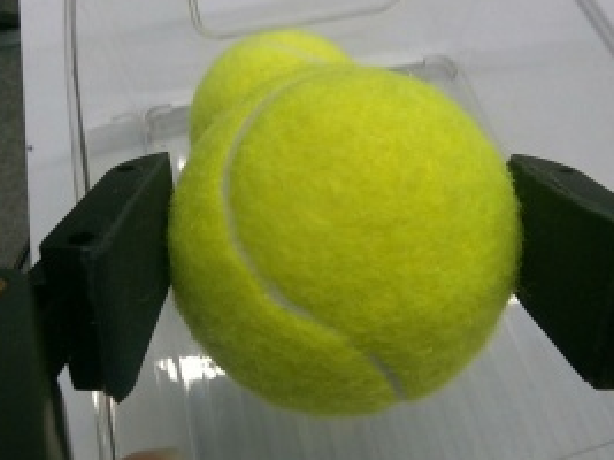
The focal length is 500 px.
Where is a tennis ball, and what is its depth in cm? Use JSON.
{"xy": [346, 238], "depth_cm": 8.4}
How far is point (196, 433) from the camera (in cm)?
16.6
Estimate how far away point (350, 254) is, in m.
0.083
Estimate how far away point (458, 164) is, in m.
0.090
